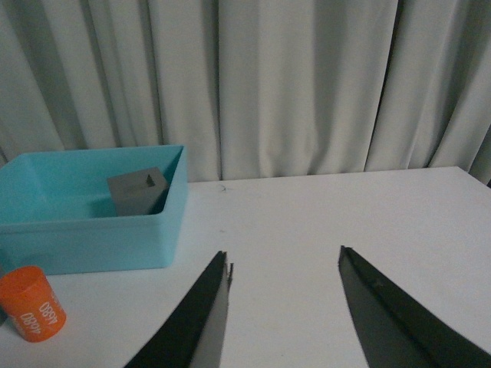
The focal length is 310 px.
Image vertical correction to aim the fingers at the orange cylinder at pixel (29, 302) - Down.
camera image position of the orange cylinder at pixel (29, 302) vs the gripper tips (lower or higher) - Lower.
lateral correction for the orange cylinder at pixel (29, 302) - Left.
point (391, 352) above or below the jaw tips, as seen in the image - Below.
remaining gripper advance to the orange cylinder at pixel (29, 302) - 15 centimetres.
